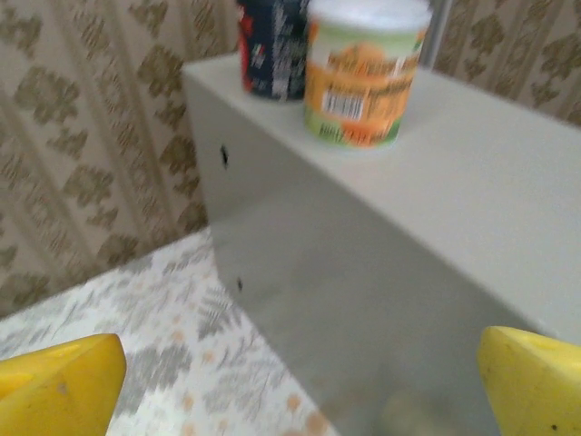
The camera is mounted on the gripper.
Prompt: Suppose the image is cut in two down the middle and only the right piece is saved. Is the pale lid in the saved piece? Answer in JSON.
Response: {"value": "yes"}

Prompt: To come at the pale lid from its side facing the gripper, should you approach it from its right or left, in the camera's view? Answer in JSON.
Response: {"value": "left"}

